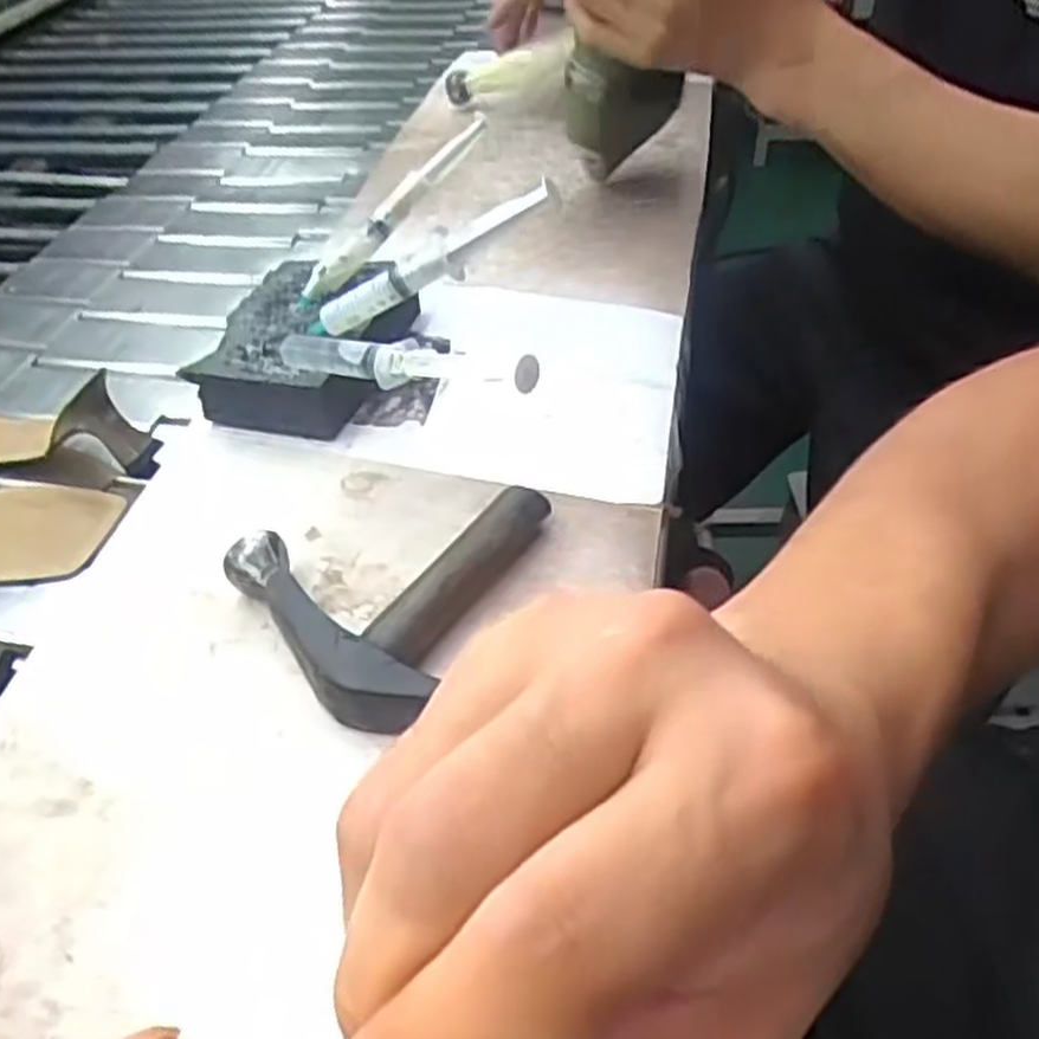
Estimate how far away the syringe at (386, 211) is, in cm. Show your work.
Edges: (302, 301), (486, 118)
Physical size ~ 14.6 cm
Size in pixels = sqrt((486 - 302)**2 + (301 - 118)**2) = 260 px
Focal length ~ 940 px
Distance from the camera = focal length * physical size / size in pixels = 940 * 14.6 / 260 = 52.8 cm
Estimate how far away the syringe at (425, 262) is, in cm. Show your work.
Edges: (315, 335), (557, 195)
Physical size ~ 13.6 cm
Size in pixels = sqrt((557 - 315)**2 + (335 - 195)**2) = 280 px
Distance from the camera = focal length * physical size / size in pixels = 940 * 13.6 / 280 = 45.7 cm
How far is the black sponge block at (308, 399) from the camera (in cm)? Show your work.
Edges: (179, 376), (417, 298)
Physical size ~ 13.9 cm
Size in pixels = sqrt((417 - 179)**2 + (376 - 298)**2) = 250 px
Distance from the camera = focal length * physical size / size in pixels = 940 * 13.9 / 250 = 52.3 cm
